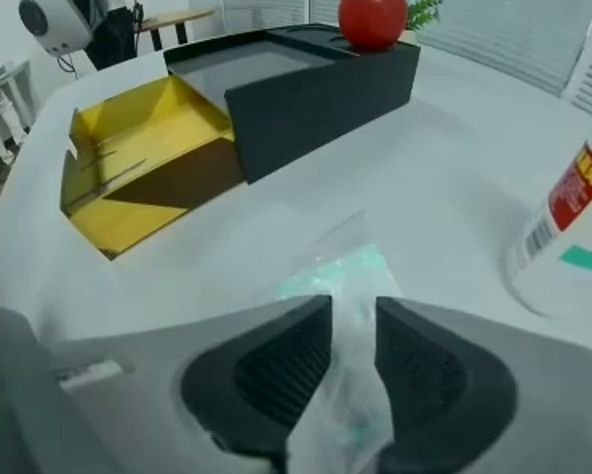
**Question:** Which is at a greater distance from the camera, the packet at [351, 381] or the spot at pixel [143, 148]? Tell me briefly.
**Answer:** It's the spot at pixel [143, 148].

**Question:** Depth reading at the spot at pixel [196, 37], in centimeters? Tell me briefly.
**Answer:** The camera is 218.1 cm from the spot at pixel [196, 37].

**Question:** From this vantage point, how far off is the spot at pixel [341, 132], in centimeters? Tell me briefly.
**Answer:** Roughly 22.9 cm from the viewpoint.

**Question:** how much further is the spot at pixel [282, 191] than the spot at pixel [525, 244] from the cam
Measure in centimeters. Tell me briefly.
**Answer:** The spot at pixel [282, 191] is farther by 9.1 cm.

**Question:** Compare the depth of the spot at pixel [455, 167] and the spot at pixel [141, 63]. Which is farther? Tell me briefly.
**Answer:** the spot at pixel [141, 63]

